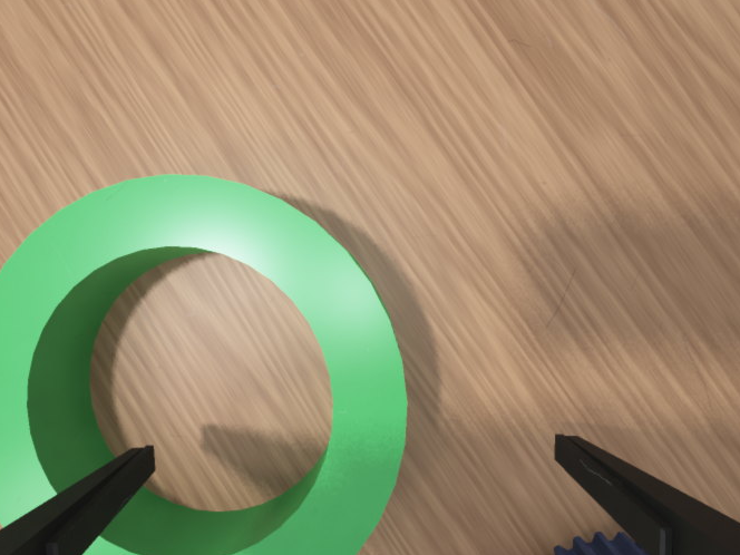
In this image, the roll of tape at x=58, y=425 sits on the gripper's left.
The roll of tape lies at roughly 12.1 centimetres from the camera.
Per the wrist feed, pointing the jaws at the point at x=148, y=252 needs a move up.
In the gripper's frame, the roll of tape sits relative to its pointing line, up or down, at 0.3 centimetres up.
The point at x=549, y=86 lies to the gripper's right.
